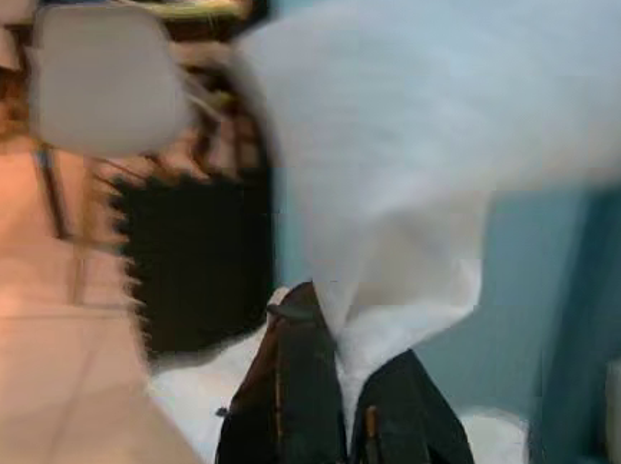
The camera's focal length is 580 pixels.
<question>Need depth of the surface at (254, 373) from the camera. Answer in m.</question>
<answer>approximately 0.073 m</answer>
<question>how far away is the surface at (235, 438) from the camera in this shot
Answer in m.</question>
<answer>approximately 0.068 m</answer>
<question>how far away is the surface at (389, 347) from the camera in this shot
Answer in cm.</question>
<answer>approximately 7.3 cm</answer>
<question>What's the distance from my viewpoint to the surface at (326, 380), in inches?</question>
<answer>approximately 2.8 in</answer>
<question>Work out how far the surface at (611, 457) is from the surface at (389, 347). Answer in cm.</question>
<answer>approximately 89.9 cm</answer>
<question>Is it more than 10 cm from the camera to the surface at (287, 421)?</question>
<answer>no</answer>
